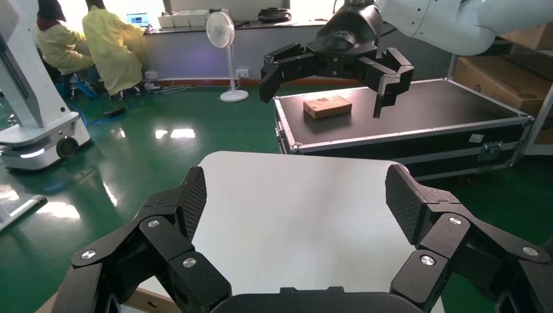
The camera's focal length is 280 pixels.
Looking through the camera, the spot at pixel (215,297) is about 0.07 metres away.
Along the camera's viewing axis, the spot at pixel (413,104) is 1.69 metres out.
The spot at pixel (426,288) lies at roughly 0.08 metres from the camera.
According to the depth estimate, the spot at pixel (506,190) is 1.72 metres from the camera.
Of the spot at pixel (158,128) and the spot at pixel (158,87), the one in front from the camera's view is the spot at pixel (158,128).
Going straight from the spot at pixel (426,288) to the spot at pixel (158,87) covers 3.89 metres.
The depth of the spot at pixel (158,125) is 2.71 metres.
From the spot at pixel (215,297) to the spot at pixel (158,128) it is 2.83 metres.
